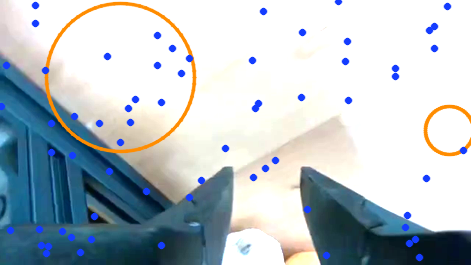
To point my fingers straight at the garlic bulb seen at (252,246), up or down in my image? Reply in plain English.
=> The gripper, to aim squarely at the garlic bulb seen at (252,246), must move in the image down.
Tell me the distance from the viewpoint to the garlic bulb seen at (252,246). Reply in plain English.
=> The depth of the garlic bulb seen at (252,246) is 12.8 cm.
